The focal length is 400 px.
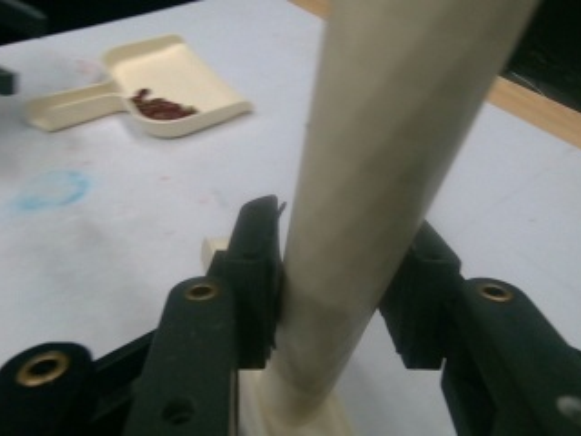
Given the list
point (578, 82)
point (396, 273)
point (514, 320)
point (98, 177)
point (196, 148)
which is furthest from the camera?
point (578, 82)

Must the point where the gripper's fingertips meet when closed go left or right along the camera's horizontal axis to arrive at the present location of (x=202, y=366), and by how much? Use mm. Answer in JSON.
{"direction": "left", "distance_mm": 22}

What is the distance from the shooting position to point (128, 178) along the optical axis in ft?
1.05

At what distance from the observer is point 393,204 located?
0.06 metres

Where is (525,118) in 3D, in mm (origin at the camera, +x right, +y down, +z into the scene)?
(247, -104, 411)

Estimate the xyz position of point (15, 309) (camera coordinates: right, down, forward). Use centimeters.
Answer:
(-16.6, 5.5, 23.8)

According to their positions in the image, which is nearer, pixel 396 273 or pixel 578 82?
pixel 396 273

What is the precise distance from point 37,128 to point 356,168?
0.40m

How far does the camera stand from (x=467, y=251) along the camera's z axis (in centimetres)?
27.1

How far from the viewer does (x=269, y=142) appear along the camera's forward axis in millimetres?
352

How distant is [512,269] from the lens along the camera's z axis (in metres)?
0.26

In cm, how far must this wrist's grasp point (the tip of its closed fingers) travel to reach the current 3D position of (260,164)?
22.8

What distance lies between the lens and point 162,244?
27.3 centimetres

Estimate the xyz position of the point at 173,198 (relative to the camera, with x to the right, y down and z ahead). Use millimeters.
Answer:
(-90, -15, 303)

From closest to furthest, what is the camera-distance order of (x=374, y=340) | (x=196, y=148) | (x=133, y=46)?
(x=374, y=340)
(x=196, y=148)
(x=133, y=46)

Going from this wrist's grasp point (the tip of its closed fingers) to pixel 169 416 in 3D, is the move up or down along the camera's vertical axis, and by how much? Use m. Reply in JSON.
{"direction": "down", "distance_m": 0.018}

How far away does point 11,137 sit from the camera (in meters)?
0.35

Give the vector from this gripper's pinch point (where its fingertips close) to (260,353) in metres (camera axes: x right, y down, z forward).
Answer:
(-0.016, 0.021, -0.032)

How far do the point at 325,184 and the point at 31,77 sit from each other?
19.08 inches

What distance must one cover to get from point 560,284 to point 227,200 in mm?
235

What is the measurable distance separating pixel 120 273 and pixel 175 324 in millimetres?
217

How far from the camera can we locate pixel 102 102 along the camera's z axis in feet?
1.22

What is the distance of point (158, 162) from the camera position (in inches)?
13.06

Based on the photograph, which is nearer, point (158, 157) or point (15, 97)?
point (158, 157)

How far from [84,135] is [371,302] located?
1.158 feet

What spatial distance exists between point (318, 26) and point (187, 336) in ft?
1.77
